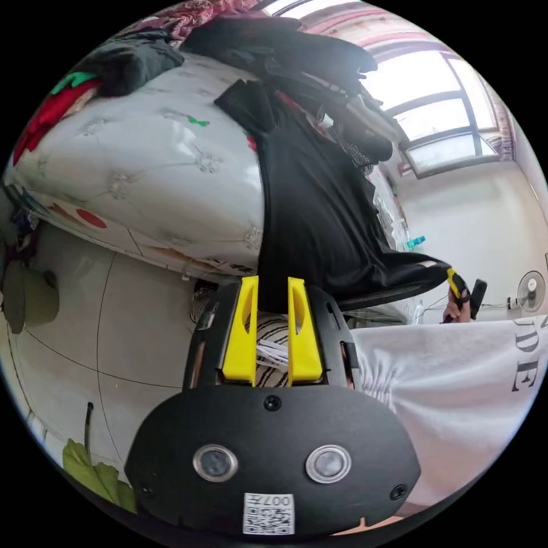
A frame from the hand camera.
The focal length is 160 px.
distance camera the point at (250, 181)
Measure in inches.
Roughly 7.5 inches.
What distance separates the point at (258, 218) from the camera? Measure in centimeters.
I'd say 18.7 centimeters.
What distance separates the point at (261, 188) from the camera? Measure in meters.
About 0.194 meters.
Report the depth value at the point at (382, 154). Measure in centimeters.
The depth is 44.2 centimeters.
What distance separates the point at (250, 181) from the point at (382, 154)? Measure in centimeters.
Just about 64.5 centimeters.
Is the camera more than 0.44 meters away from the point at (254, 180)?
no
